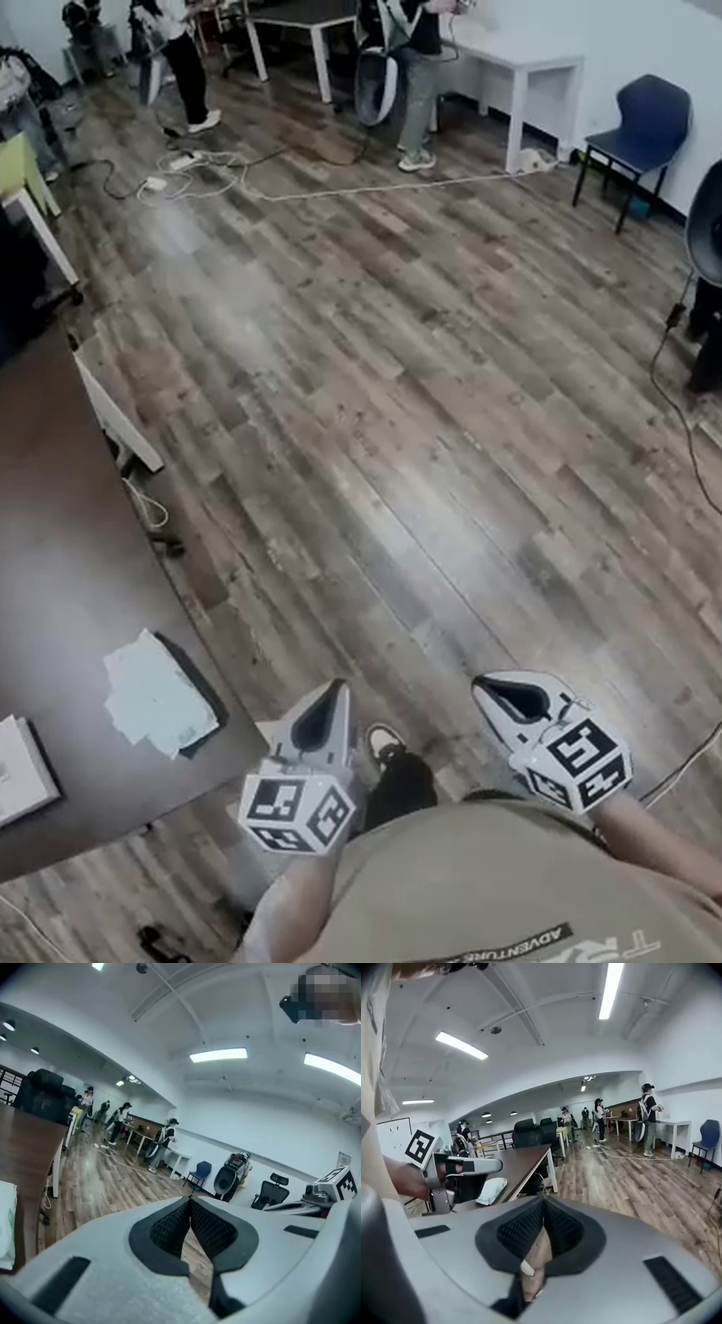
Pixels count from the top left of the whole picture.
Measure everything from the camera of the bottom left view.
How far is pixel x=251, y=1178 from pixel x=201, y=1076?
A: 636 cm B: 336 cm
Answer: B
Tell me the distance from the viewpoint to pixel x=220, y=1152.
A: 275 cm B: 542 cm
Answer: A
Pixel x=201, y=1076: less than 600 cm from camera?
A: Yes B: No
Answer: A
